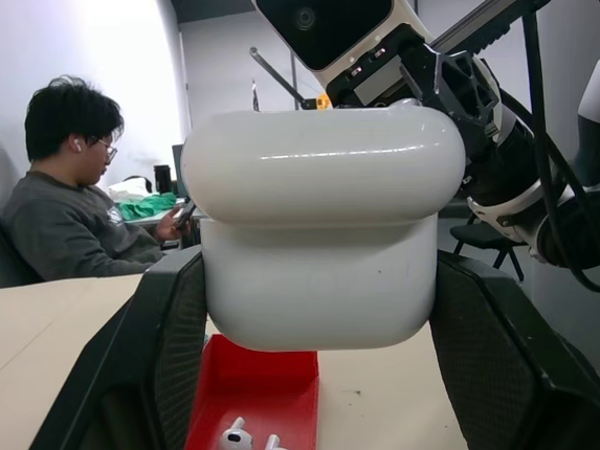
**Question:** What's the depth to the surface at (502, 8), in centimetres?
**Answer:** ~15.0 centimetres.

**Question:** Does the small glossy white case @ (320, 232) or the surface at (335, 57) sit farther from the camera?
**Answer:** The surface at (335, 57).

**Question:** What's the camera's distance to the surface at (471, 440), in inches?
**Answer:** ~2.9 inches.

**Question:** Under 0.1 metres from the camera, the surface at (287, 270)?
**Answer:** Yes.

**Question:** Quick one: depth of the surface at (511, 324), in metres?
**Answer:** ~0.063 metres.

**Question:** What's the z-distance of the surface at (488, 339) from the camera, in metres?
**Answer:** ~0.068 metres.

